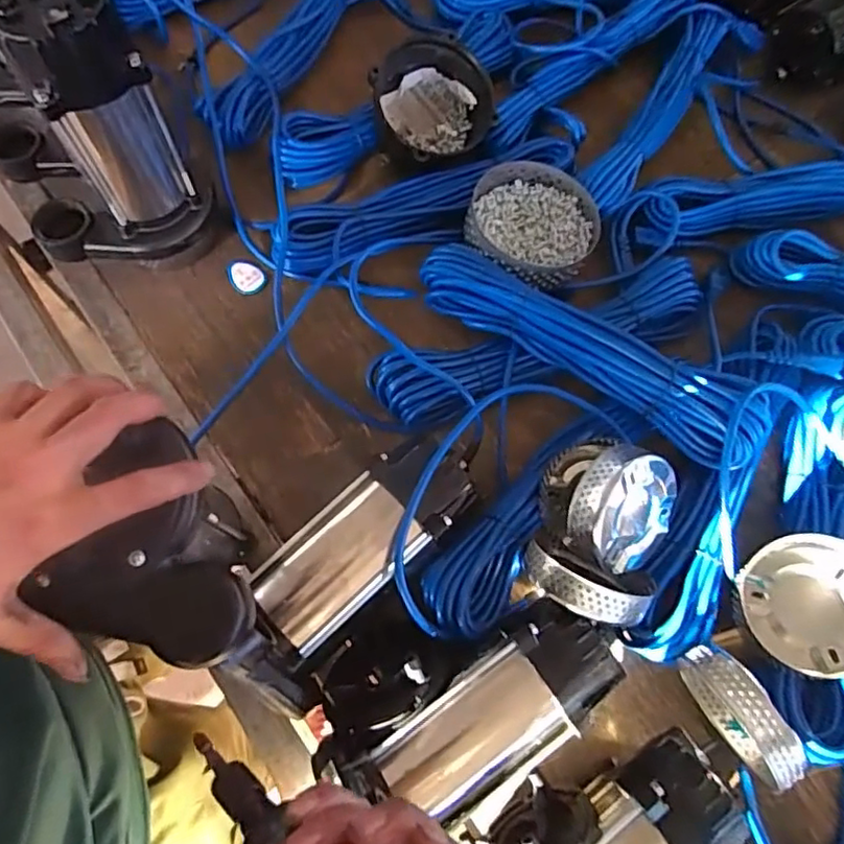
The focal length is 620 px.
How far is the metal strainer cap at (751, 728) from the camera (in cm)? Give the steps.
Edges: (694, 647), (794, 786)
Physical size ≈ 13.2 cm
Apparent size = √((794 − 694)² + (786 − 647)²) = 171 px
Depth = focal length × physical size / apparent size = 620 × 13.2 / 171 = 47.9 cm
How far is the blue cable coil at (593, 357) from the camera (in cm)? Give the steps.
Edges: (420, 272), (756, 439)
Physical size ≈ 35.2 cm
Apparent size = √((756 − 420)² + (439 − 272)²) = 375 px
Depth = focal length × physical size / apparent size = 620 × 35.2 / 375 = 58.2 cm
